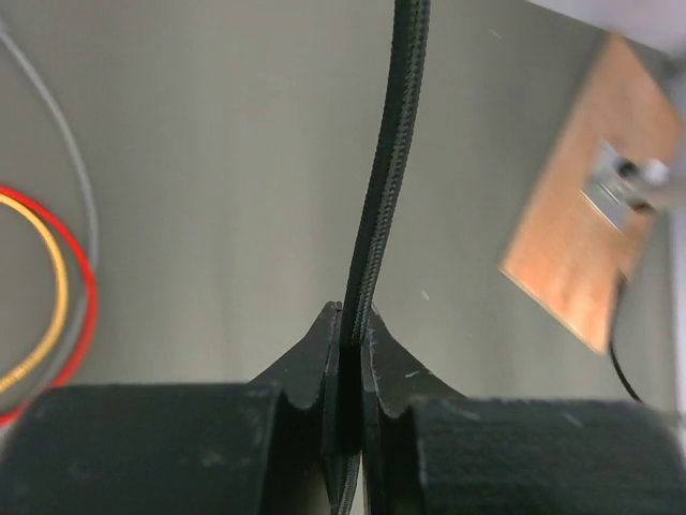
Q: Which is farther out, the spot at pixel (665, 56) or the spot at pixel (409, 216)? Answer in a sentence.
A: The spot at pixel (665, 56) lies farther out.
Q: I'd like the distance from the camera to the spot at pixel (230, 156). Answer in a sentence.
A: The depth is 39.6 centimeters.
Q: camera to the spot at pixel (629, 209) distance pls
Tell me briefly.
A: Around 62.2 centimeters.
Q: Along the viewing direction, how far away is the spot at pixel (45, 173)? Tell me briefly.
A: Approximately 33.6 centimeters.
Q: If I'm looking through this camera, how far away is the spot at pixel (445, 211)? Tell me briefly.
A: Depth: 49.6 centimeters.
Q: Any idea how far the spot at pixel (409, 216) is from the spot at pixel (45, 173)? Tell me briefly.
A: Looks like 34.6 centimeters.
